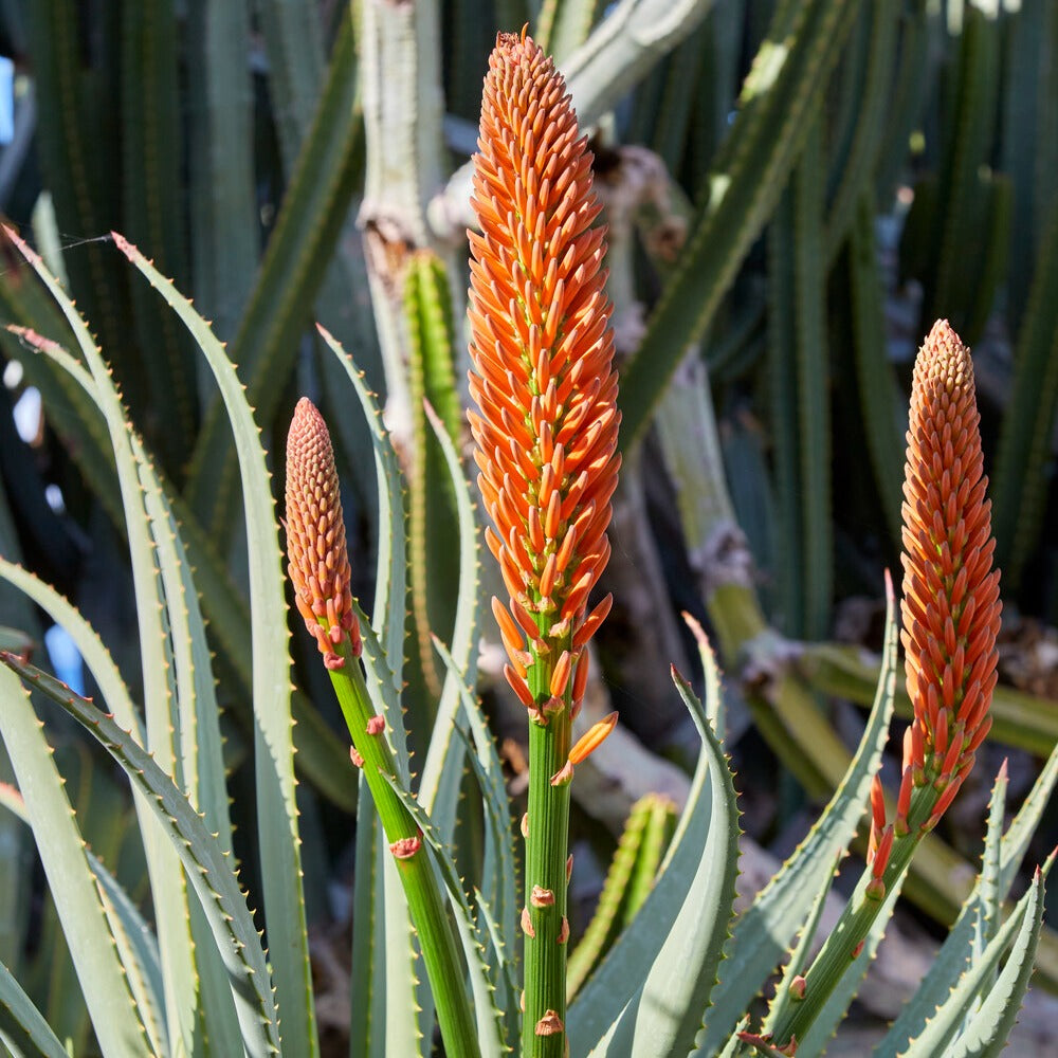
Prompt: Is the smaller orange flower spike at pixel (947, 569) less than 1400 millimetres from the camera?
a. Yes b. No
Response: a.

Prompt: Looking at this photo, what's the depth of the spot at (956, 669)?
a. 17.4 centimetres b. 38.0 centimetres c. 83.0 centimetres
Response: c.

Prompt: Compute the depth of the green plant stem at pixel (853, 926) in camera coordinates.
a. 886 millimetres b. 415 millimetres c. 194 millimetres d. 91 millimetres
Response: a.

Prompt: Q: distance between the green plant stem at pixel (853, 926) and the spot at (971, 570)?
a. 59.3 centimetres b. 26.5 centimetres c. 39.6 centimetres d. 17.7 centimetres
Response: d.

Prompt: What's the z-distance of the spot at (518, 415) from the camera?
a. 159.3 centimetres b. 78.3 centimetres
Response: b.

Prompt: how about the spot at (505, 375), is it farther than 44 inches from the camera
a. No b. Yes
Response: a.

